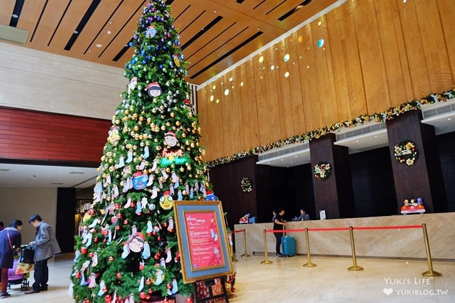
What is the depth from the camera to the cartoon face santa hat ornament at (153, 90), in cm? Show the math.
Edge pixels: (154, 82), (154, 97)
Actual size across the line of sight ≈ 21.0 cm
Size in pixels = 97 - 82 = 15 px
Focal length ≈ 330 px
Depth = focal length * actual size / size in pixels = 330 * 21.0 / 15 = 462.0 cm
